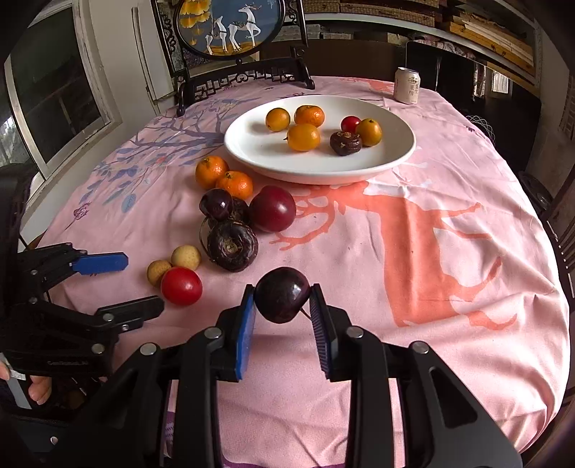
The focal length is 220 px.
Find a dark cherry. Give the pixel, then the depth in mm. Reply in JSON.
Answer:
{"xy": [283, 295], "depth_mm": 108}

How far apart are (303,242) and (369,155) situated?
153mm

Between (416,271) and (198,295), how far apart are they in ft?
0.56

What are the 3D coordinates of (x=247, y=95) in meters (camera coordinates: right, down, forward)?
(-0.099, -0.370, 0.500)

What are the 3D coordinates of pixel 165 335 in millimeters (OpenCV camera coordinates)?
(-92, 77, 139)

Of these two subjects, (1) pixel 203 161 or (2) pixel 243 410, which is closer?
(2) pixel 243 410

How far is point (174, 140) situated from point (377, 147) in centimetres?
37.5

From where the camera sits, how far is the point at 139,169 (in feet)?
1.06

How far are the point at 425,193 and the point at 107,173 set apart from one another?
56.7cm

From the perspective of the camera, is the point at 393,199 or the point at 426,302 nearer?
the point at 426,302

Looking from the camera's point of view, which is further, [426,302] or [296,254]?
[296,254]

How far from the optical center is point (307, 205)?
0.704 feet

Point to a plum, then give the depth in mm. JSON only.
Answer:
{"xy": [273, 209], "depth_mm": 174}

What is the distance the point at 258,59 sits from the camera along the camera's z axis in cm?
101.6

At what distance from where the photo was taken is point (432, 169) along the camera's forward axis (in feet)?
0.76

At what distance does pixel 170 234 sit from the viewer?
0.688 feet

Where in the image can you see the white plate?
[395, 158]

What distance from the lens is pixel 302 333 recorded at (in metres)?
0.14

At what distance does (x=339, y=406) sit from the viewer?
96 millimetres

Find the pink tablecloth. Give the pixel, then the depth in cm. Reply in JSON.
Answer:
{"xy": [413, 252], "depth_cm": 16.3}

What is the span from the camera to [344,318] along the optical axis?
8.9 centimetres
